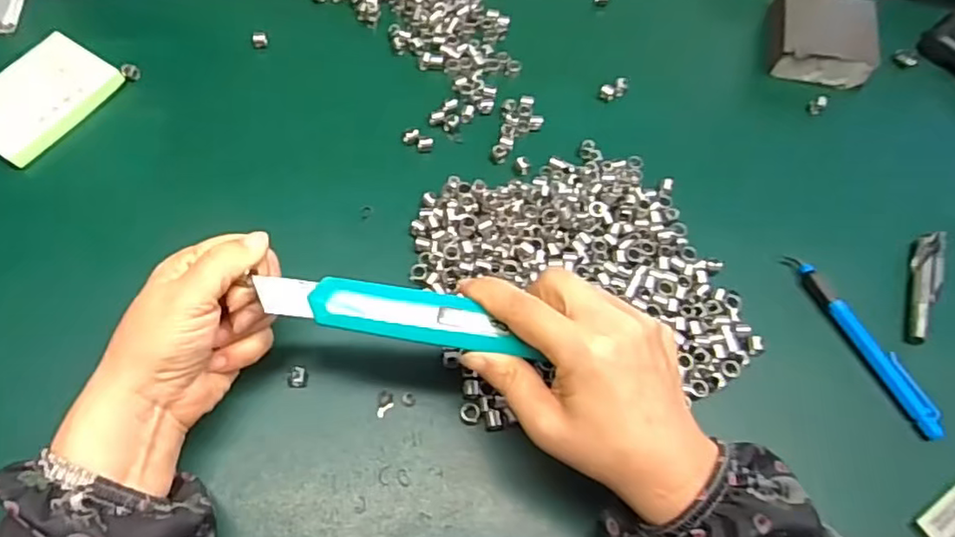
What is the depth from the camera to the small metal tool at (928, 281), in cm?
39.3
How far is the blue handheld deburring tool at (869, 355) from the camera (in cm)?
37.1
